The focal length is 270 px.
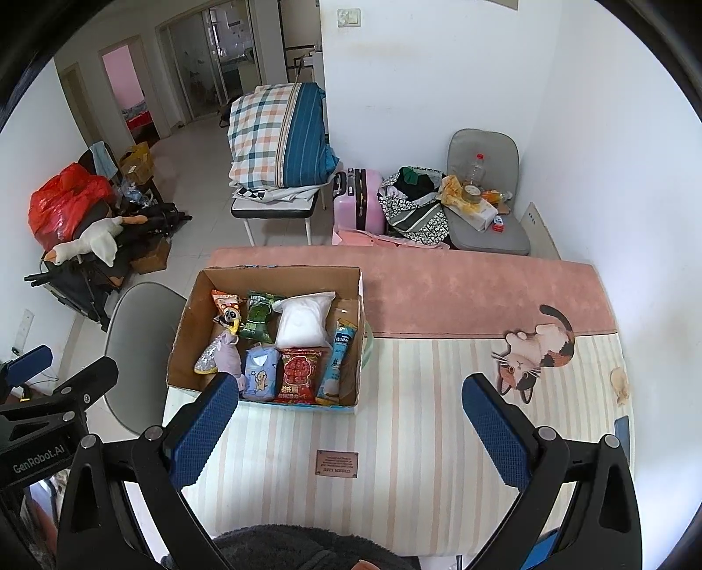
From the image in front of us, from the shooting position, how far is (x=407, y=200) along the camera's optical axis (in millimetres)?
1193

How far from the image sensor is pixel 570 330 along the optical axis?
0.528m

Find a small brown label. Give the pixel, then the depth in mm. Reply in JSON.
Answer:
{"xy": [337, 463], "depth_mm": 420}

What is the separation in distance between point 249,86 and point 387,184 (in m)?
3.626

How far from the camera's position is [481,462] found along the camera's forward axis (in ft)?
1.316

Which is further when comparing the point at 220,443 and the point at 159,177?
the point at 159,177

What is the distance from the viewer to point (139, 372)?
1.495 feet

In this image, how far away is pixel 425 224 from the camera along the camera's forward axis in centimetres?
116.0

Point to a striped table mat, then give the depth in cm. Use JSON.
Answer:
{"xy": [416, 460], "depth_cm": 41.7}

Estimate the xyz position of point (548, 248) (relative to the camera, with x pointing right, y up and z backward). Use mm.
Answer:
(865, 212, -921)

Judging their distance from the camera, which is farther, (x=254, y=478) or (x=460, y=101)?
(x=460, y=101)

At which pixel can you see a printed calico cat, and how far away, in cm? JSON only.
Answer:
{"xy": [535, 353], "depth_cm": 50.7}

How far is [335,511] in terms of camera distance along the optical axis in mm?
370

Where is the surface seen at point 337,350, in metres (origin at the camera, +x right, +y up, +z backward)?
(-0.020, -0.096, -0.494)

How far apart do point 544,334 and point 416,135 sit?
40.86 inches

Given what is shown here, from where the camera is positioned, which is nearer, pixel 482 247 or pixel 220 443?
pixel 220 443

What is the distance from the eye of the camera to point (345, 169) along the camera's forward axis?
1.295m

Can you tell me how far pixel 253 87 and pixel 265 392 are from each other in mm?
4411

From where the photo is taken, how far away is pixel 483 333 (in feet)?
1.774

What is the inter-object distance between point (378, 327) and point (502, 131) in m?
1.169
